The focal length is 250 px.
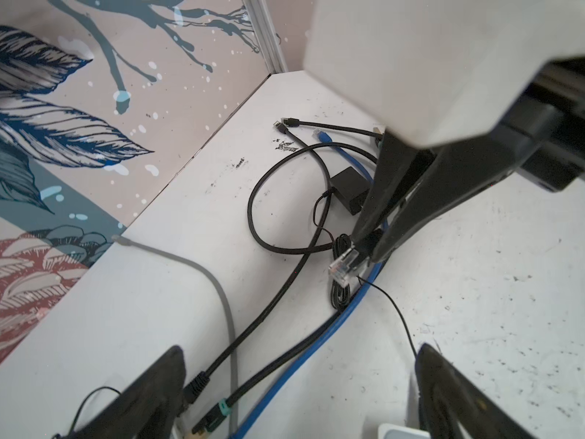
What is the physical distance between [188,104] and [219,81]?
108 mm

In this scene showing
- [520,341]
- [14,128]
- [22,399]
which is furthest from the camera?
[14,128]

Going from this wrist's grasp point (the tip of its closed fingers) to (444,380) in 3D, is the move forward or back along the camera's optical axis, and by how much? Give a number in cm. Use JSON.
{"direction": "back", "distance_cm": 2.0}

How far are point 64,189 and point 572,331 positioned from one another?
64.2cm

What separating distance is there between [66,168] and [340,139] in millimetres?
457

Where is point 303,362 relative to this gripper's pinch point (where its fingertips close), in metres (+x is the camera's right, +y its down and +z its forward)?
(0.009, 0.067, 0.122)

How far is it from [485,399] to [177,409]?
99 mm

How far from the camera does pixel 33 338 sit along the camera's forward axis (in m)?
0.364

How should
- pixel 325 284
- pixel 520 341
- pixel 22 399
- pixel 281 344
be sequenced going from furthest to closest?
1. pixel 22 399
2. pixel 325 284
3. pixel 281 344
4. pixel 520 341

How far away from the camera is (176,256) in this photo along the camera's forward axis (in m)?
0.364

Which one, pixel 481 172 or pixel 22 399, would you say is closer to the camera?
pixel 481 172

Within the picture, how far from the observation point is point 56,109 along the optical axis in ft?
1.298

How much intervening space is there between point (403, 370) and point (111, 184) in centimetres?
53.5

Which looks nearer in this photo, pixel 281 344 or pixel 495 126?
pixel 495 126

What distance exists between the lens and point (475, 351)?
185 mm

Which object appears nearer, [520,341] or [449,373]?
[449,373]

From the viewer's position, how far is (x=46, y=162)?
397 millimetres

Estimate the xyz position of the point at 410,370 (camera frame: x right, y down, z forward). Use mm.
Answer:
(93, 110, 193)

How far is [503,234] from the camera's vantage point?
8.96 inches

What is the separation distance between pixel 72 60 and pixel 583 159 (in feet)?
1.967

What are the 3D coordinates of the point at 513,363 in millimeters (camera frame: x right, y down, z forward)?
(158, 96, 174)

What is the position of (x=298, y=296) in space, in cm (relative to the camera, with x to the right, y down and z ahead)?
(0.7, 7.5, 26.2)

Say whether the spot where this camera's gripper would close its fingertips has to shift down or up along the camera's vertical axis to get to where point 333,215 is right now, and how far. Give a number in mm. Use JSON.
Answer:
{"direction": "up", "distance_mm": 54}

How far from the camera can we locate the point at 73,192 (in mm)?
427

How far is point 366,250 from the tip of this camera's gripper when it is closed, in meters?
0.066

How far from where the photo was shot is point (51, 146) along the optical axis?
0.398m

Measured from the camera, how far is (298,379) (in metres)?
0.216
